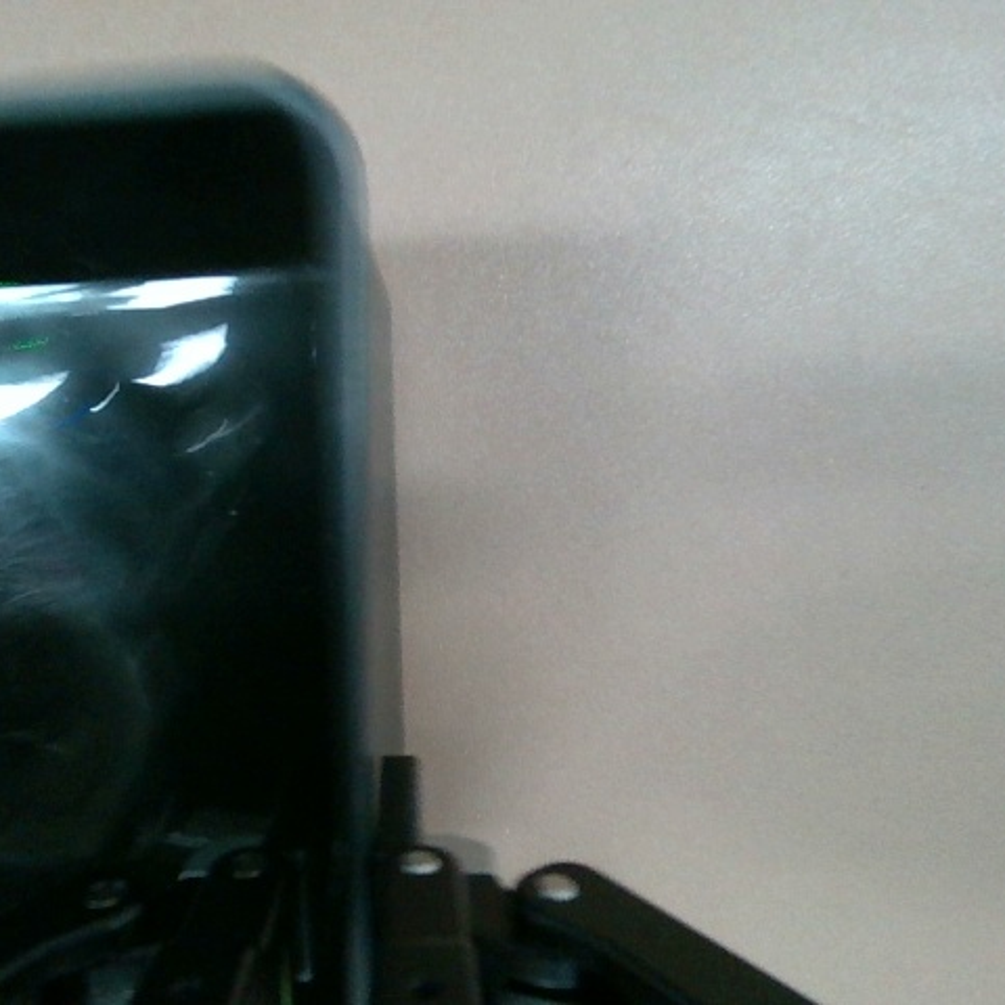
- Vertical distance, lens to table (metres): 0.212
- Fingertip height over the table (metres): 0.061
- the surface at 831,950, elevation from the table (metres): 0.000
